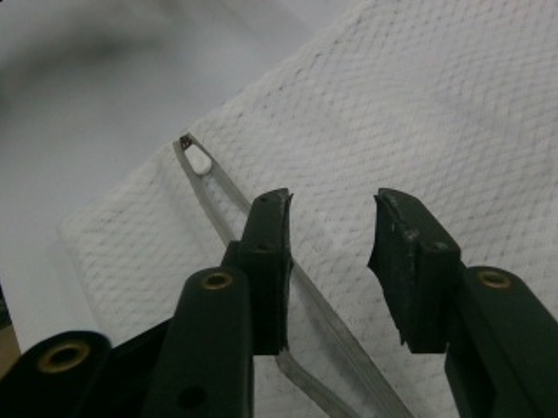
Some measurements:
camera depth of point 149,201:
8.5in
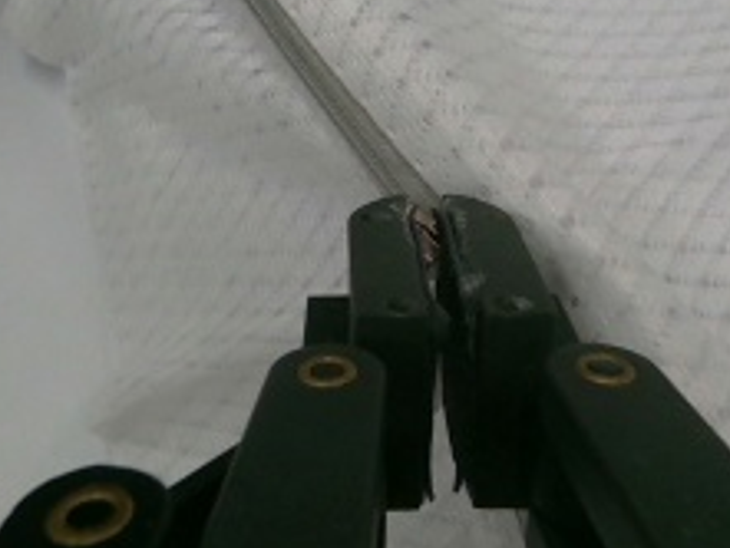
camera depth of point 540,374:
3.0in
